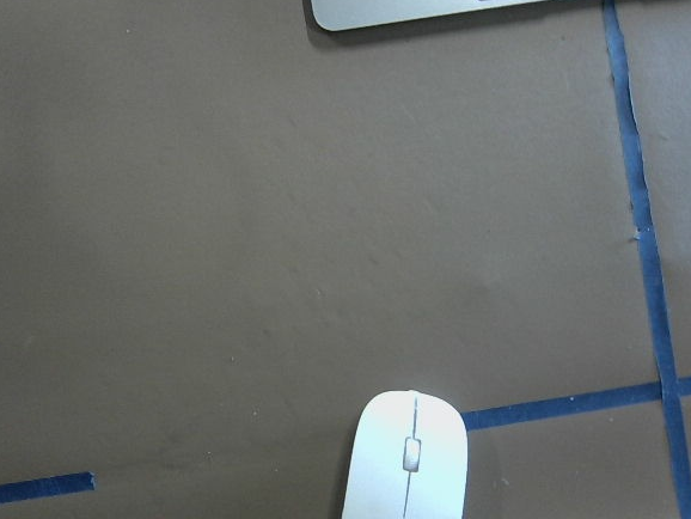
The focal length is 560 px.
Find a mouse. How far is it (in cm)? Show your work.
Pixel: (407, 474)
Endpoints: (352, 454), (466, 454)
Span in pixels = 466 − 352 = 114 px
Real span ≈ 5.5 cm
Distance = focal length × real span / span in pixels = 560 × 5.5 / 114 = 27.0 cm
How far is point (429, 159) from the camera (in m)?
0.29
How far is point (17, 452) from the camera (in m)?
0.29
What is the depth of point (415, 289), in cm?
29.2
